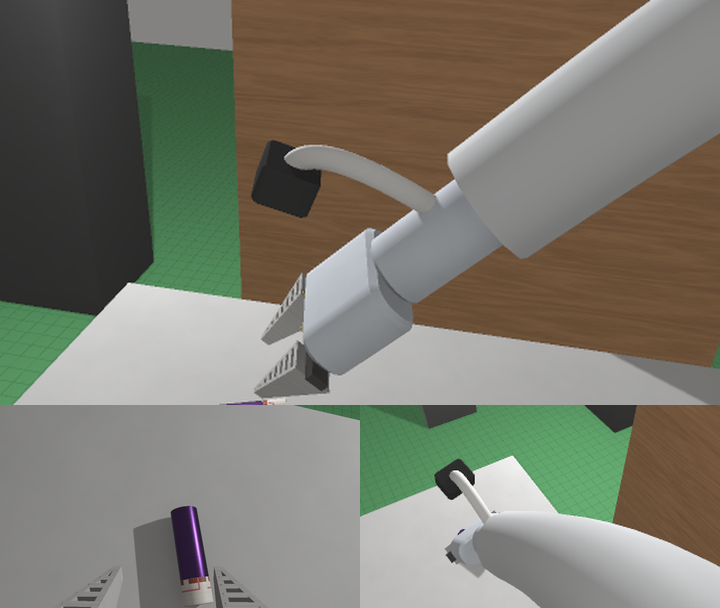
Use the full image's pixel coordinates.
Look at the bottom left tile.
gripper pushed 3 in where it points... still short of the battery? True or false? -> False
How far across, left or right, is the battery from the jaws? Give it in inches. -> Right: 0.5 in
